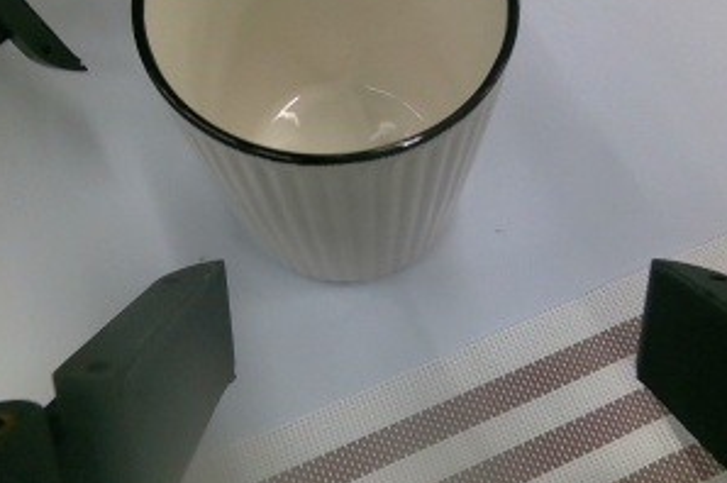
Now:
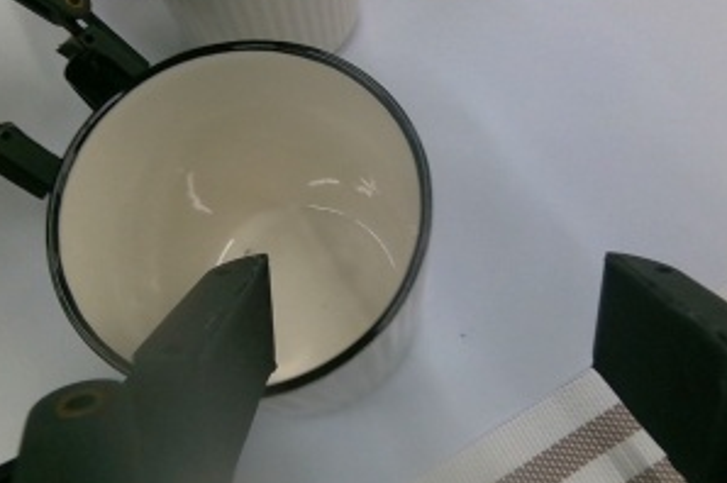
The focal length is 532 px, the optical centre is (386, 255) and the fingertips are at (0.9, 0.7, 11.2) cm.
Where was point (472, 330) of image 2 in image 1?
[509, 227]
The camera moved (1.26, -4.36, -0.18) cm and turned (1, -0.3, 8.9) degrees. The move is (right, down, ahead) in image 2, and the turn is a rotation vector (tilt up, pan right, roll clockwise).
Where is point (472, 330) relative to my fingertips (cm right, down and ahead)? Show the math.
Match in image 1: (509, 227)
Lens distortion: small
Without the rotation = (509, 227) rotated by (-1, 0.3, -8.9) degrees = (507, 217)
Parallax in y = 217 - 330 = -113 px
Pixels from centre = 217 - 255 = -38 px
Depth = (focal length * move down - pixels from centre * move ahead) / parallax = (532 * (-4.36) - (-38) * (-0.18)) / (-113) = (-2319.52 - 6.84) / (-113) = -2326.36 / (-113) = 20.6 cm
Right of the camera = (x - centre x) * depth / focal length = (472 - 386) * 20.6 / 532 = 3.3 cm
Down from the camera = (y - centre y) * depth / focal length = (330 - 255) * 20.6 / 532 = 2.9 cm
From the fingertips = (right, down, depth) - fingertips = (3.3, 2.9, 20.6) - (0.9, 0.7, 11.2) = (2.4, 2.2, 9.4) cm
Would closing now pinch that exact spot? no
